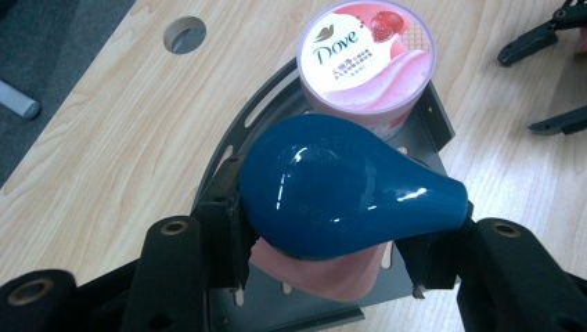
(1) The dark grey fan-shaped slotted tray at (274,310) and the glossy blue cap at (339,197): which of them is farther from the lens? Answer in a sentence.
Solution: The dark grey fan-shaped slotted tray is further.
